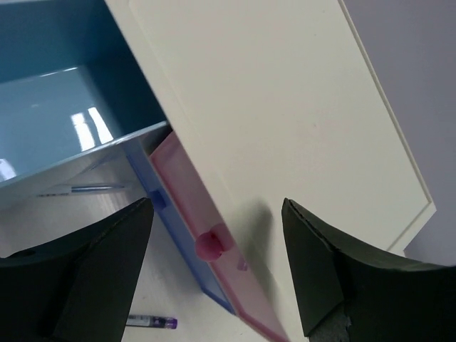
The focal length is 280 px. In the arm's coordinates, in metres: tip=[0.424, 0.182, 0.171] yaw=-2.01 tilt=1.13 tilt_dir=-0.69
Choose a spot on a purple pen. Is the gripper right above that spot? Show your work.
Purple pen: pixel (146, 320)
Spot straight below the gripper: (216, 206)
Gap right in the picture ≈ -0.001 m
Gap up in the picture ≈ -0.100 m
Picture right, in the arm's axes = (cos(yaw), sin(yaw)) = (cos(-2.01), sin(-2.01)) = (-0.425, -0.905)
Picture up, in the arm's axes = (-sin(yaw), cos(yaw)) = (0.905, -0.425)
Move = gap right × picture right + gap up × picture up = -0.001 × (-0.425, -0.905) + (-0.100) × (0.905, -0.425) = (-0.090, 0.043) m
Target = tip + move = (0.424, 0.182) + (-0.090, 0.043) = (0.334, 0.225) m
Length of the move = √((-0.090)² + 0.043²) = 0.100 m
Lined up (within 0.02 m)? 0.100 ≥ 0.02, so no
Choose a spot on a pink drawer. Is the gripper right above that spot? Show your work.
Pink drawer: pixel (216, 246)
Spot straight below the gripper: (216, 206)
Gap right in the picture ≈ 0.015 m
Gap up in the picture ≈ -0.023 m
Picture right, in the arm's axes = (cos(yaw), sin(yaw)) = (cos(-2.01), sin(-2.01)) = (-0.425, -0.905)
Picture up, in the arm's axes = (-sin(yaw), cos(yaw)) = (0.905, -0.425)
Move = gap right × picture right + gap up × picture up = 0.015 × (-0.425, -0.905) + (-0.023) × (0.905, -0.425) = (-0.027, -0.004) m
Target = tip + move = (0.424, 0.182) + (-0.027, -0.004) = (0.397, 0.178) m
Length of the move = √((-0.027)² + (-0.004)²) = 0.027 m
Lined up (within 0.02 m)? 0.027 ≥ 0.02, so no
